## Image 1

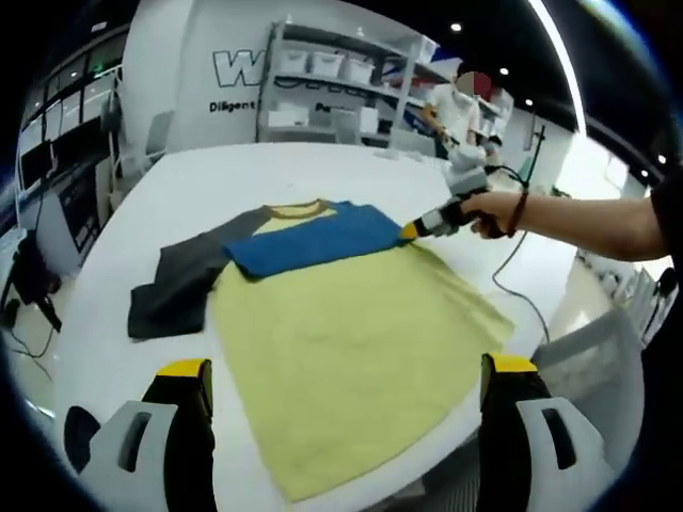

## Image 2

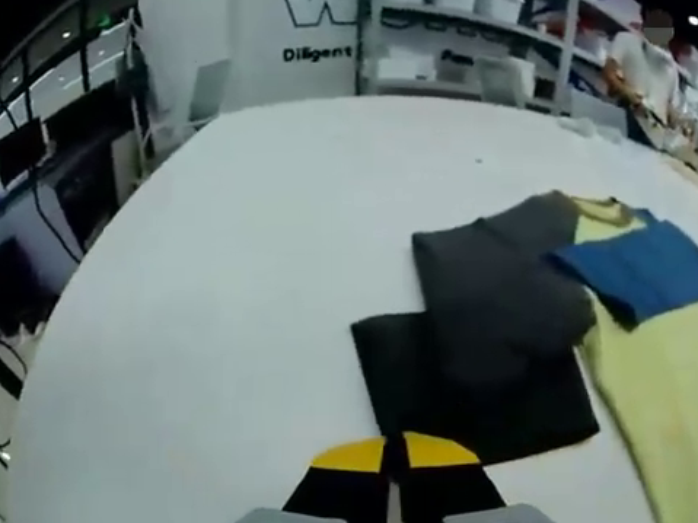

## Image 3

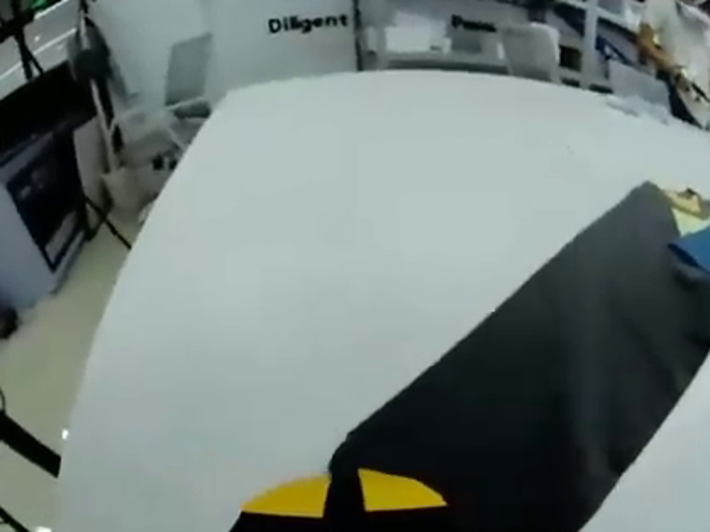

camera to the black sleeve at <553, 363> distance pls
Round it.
~15 cm
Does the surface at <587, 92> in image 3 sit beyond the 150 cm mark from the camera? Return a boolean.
False
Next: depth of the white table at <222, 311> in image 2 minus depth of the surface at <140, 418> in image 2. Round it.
~6 cm
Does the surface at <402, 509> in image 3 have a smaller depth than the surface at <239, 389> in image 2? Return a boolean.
True
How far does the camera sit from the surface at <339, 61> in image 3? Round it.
~222 cm
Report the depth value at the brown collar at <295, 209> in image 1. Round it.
~43 cm
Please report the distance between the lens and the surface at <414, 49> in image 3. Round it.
~176 cm
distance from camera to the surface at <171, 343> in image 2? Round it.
~16 cm
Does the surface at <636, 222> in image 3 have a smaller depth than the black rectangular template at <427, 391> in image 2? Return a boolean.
False
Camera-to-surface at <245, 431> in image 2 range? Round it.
~12 cm
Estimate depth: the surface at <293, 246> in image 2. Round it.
~23 cm
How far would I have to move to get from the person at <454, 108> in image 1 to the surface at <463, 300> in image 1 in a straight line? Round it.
~173 cm
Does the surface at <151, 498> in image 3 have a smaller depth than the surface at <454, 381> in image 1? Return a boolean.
True
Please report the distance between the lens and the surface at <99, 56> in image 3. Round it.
~142 cm
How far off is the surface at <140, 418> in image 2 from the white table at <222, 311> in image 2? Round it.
~9 cm
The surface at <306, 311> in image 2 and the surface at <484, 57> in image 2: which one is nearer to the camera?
The surface at <306, 311> in image 2
